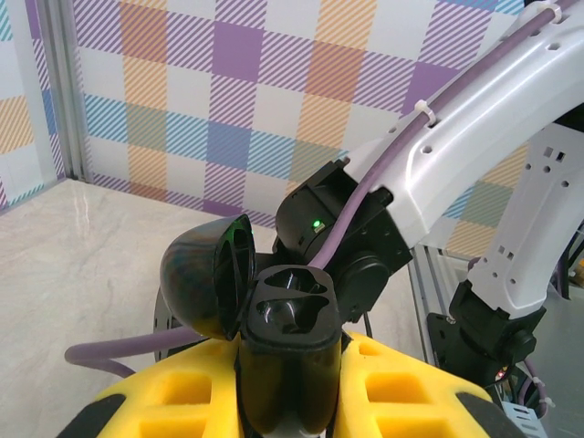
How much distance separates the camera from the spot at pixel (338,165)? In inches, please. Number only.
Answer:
9
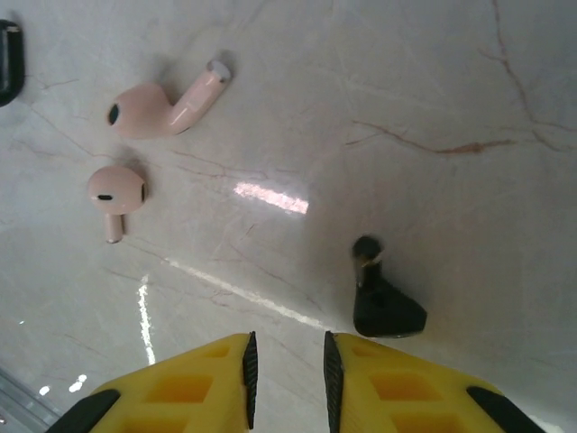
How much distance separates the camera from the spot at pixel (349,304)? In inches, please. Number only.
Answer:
4
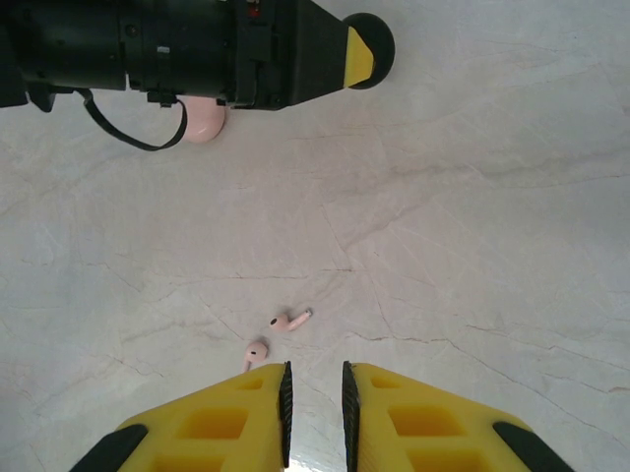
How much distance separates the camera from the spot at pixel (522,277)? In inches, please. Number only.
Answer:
10
